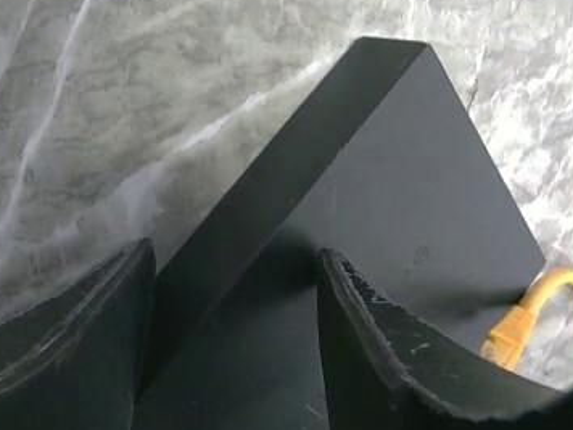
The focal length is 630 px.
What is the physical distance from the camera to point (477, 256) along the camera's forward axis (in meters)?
0.200

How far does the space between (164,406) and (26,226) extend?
50 mm

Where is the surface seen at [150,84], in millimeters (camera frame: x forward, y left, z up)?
(141, 31, 30)

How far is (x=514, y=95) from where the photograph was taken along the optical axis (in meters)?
0.220

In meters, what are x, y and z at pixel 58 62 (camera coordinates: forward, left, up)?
(0.127, 0.047, 0.032)

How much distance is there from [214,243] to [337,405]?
56 mm

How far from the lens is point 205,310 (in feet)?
0.460

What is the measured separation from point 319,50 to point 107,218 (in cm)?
7.0

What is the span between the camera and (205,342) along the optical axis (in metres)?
0.141

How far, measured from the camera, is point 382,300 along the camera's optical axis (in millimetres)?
109

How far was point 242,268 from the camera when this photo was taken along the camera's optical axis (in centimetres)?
14.2

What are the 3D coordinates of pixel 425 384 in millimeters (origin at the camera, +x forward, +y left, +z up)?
(74, -16, -19)

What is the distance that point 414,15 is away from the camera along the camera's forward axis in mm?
182

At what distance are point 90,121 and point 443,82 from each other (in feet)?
0.297

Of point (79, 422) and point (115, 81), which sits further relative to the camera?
point (115, 81)

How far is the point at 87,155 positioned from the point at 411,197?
0.084 m

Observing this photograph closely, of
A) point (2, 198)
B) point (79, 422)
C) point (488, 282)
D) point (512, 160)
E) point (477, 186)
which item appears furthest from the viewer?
point (512, 160)

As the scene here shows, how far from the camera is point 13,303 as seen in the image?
13.7 cm

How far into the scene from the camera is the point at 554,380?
0.296 meters

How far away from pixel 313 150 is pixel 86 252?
5.9 cm

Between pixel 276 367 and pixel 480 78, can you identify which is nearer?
pixel 276 367

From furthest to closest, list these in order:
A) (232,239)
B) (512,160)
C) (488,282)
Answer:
(512,160) > (488,282) > (232,239)

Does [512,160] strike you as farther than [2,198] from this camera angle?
Yes
